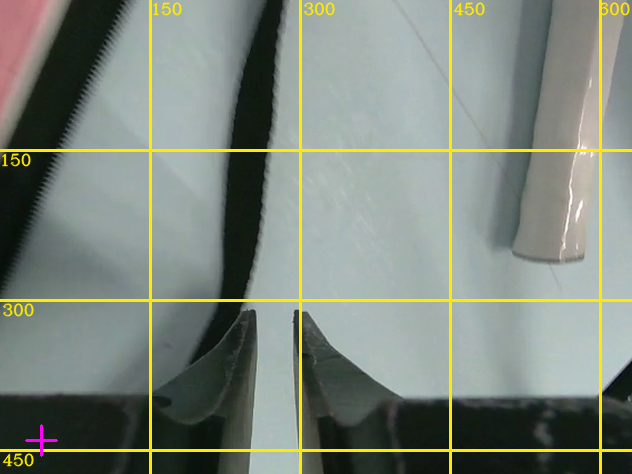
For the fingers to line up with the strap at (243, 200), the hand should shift 0.5 in left.
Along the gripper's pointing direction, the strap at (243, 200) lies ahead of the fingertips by 1.7 in.
